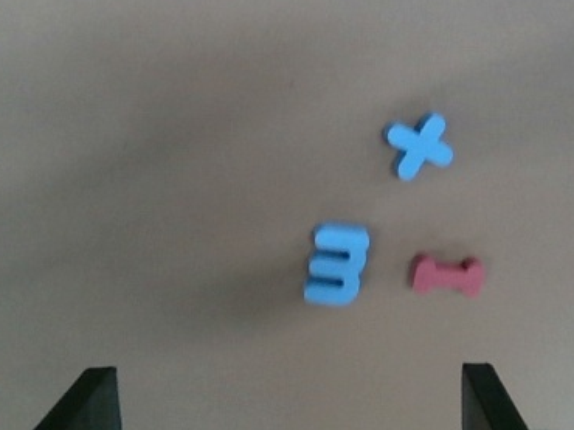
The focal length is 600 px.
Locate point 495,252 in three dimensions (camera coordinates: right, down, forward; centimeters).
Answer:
(9.6, 1.7, 27.3)

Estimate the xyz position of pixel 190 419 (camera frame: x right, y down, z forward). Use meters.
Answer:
(-0.047, 0.100, 0.307)

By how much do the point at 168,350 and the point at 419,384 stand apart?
0.124 m

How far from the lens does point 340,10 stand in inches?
8.87

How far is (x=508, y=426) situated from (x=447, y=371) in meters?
0.189

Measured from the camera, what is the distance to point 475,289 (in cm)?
27.2

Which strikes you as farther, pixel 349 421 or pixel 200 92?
pixel 349 421

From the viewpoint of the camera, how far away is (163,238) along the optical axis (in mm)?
264

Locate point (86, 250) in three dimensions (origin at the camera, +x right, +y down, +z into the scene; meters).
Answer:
(-0.086, 0.015, 0.266)

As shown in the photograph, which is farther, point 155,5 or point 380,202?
point 380,202

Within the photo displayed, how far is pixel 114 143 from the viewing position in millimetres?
246

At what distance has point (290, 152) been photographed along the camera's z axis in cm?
25.0

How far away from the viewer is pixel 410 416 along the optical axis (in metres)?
0.312

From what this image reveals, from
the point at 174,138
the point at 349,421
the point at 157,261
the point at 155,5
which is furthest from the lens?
the point at 349,421

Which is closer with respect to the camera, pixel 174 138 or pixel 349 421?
pixel 174 138

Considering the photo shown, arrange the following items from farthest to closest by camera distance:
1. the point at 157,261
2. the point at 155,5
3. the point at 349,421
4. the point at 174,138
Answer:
the point at 349,421
the point at 157,261
the point at 174,138
the point at 155,5

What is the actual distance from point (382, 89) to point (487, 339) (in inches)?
5.43

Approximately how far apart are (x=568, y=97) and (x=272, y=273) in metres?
0.150

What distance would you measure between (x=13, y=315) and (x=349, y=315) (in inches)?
5.93

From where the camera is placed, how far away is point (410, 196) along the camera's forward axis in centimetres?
26.0

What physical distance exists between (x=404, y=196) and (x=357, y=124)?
0.129 feet

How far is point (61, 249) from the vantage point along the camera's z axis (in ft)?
0.870

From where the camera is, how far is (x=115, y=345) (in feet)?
0.941
